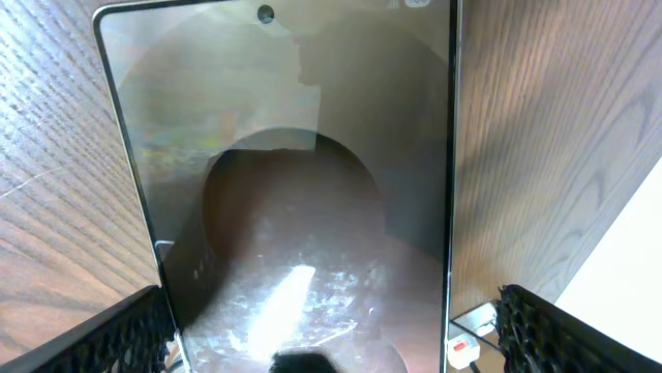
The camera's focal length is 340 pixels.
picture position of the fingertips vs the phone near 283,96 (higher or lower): lower
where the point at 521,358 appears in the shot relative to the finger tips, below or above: below
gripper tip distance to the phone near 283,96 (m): 0.06
